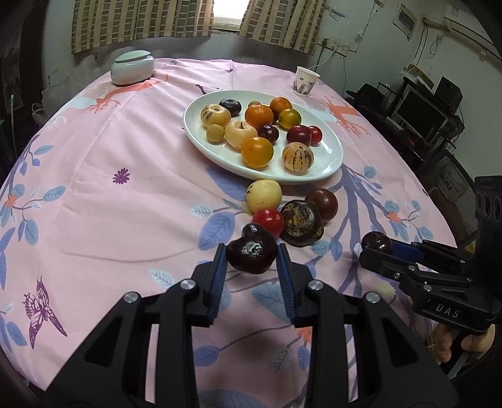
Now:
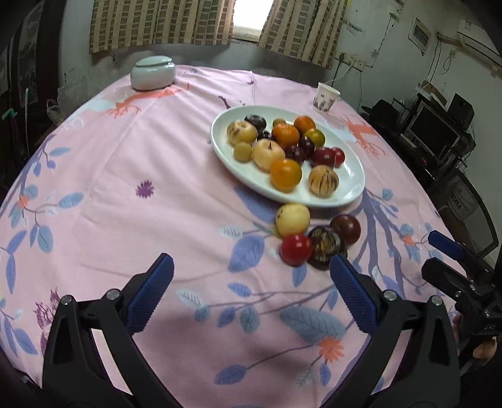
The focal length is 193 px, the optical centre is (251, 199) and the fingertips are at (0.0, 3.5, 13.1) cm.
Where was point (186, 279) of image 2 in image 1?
[157, 258]
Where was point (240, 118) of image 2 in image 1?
[214, 103]
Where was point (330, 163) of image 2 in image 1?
[305, 140]
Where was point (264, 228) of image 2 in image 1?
[235, 205]
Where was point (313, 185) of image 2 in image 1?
[287, 162]
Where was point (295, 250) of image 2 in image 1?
[264, 224]
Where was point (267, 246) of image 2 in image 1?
[238, 223]
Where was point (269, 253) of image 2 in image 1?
[239, 230]
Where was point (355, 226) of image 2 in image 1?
[331, 201]
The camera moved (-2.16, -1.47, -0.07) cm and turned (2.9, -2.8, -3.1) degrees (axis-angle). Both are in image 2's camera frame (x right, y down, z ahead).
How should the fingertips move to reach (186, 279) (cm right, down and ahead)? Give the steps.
Same point in image 1: (157, 258)
Lens distortion: too large to triangulate
Depth by eye ≈ 15.3 cm
Right of the camera ≈ -5.7 cm
Down from the camera ≈ 7.0 cm
From the fingertips = (right, down, depth) - fingertips = (-5.7, 7.0, 15.3) - (0.0, 3.5, 13.1) = (-5.7, 3.5, 2.2) cm
Between the fingers? no
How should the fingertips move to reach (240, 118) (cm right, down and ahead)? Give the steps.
Same point in image 1: (214, 103)
Lens distortion: too large to triangulate
Depth by eye ≈ 32.1 cm
Right of the camera ≈ -1.9 cm
Down from the camera ≈ -14.2 cm
From the fingertips = (right, down, depth) - fingertips = (-1.9, -14.2, 32.1) - (0.0, 3.5, 13.1) = (-1.9, -17.7, 19.0) cm
Between the fingers? no
